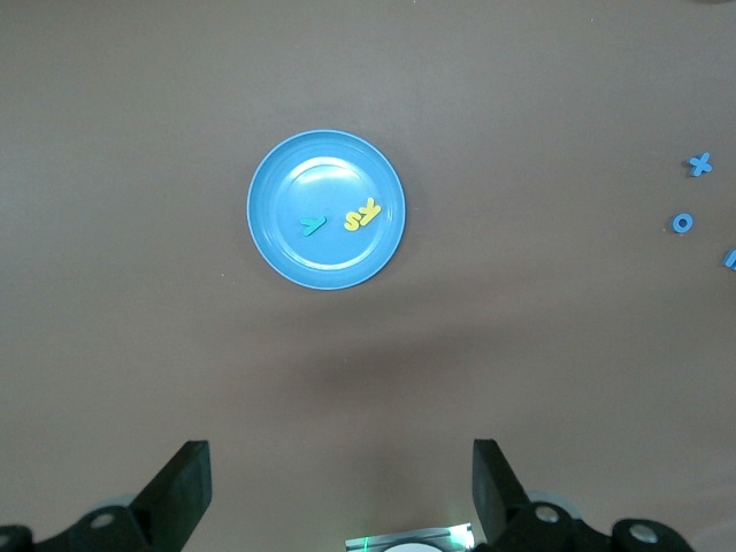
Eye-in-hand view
To bring the tool in line with the blue plate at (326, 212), nudge it left.
To line up on the blue plate, the camera view shows the gripper should go up.
The forward distance from the fingertips along the tool axis to the blue plate is 16.4 in.
